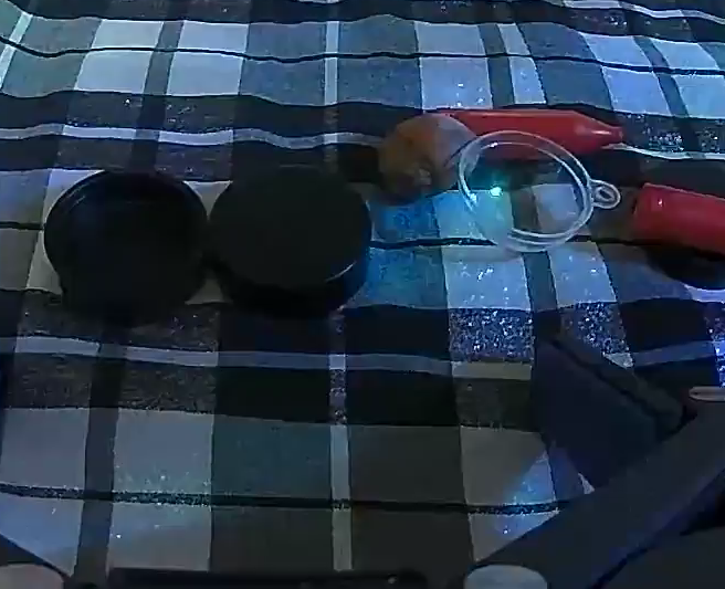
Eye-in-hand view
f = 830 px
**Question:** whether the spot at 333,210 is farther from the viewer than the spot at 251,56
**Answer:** no

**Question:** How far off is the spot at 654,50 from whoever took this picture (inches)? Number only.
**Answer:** 8.9

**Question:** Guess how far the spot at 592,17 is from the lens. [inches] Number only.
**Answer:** 9.1

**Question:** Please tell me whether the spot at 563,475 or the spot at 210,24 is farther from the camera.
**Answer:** spot at 210,24

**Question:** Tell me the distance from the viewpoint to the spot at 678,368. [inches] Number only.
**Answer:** 6.5

